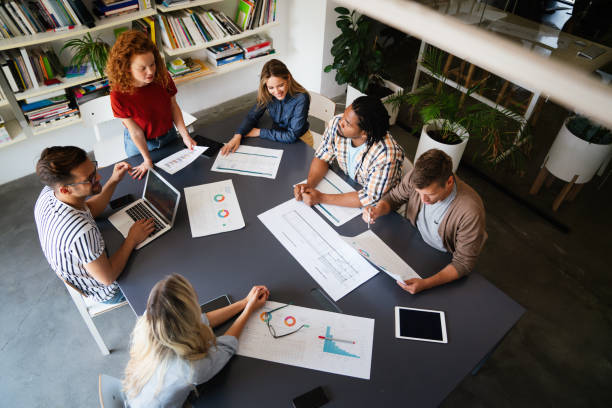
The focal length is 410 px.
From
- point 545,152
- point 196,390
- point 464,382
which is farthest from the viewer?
point 545,152

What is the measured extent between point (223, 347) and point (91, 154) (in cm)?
298

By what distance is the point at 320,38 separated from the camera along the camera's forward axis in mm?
4203

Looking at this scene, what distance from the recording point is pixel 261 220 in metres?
2.11

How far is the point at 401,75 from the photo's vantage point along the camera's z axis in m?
5.04

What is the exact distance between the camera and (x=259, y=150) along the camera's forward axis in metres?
2.56

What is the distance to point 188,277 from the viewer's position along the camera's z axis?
185 centimetres

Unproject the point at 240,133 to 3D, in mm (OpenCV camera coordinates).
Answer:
(-423, -455, 2621)

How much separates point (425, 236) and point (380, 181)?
1.21 feet

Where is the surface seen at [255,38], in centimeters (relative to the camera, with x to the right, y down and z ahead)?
(-55, -179, 439)

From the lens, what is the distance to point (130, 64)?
2297 millimetres

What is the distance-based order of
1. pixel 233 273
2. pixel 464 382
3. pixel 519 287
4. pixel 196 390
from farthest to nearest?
1. pixel 519 287
2. pixel 464 382
3. pixel 233 273
4. pixel 196 390

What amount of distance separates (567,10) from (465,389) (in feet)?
9.38

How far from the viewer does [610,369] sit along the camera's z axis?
8.20 ft

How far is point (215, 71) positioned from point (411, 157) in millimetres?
2138

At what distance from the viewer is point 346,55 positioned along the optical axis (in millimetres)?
3828

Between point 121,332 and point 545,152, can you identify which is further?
point 545,152

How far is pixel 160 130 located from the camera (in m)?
2.62

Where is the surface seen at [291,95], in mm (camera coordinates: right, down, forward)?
(-96, -720, 2693)

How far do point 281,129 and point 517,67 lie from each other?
2603 millimetres

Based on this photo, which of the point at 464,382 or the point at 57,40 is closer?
the point at 464,382

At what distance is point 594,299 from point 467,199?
5.66 ft
